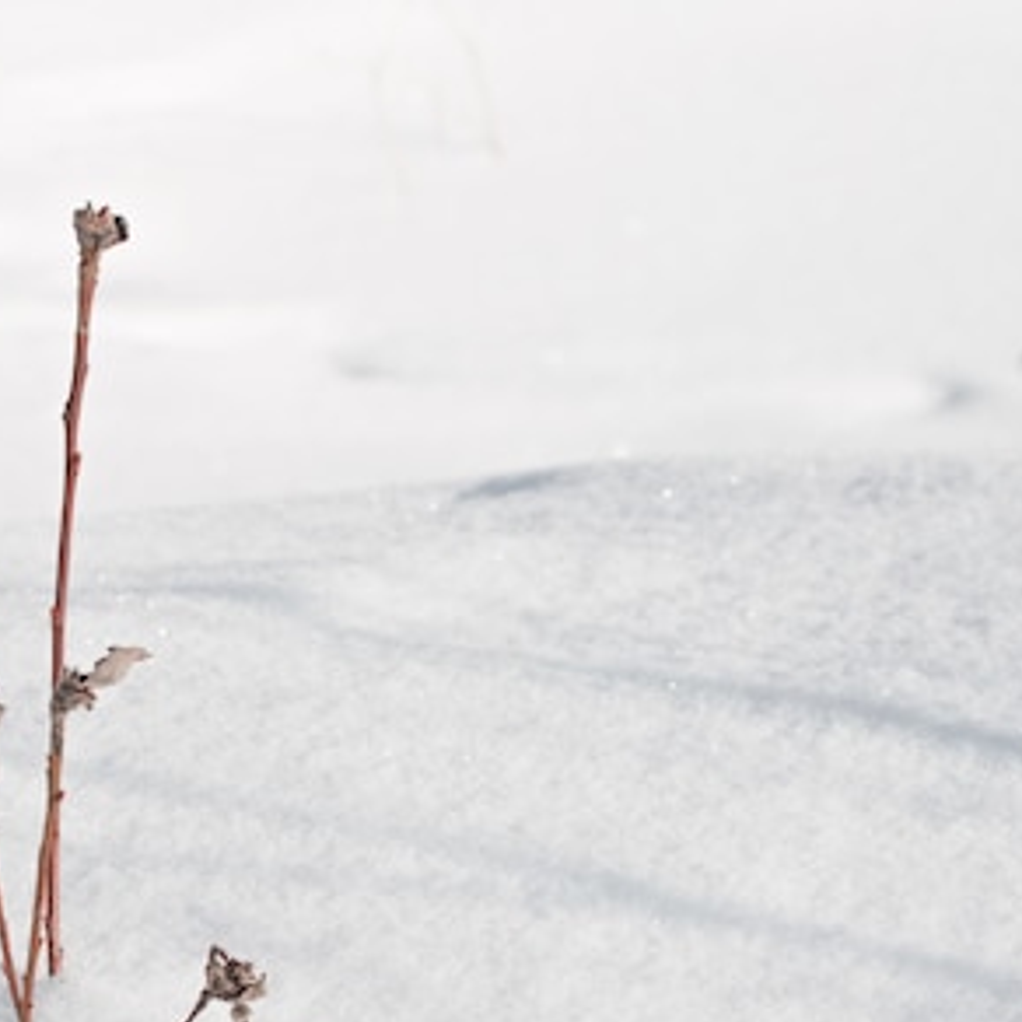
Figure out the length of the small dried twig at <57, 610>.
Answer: Somewhere around 12.7 cm.
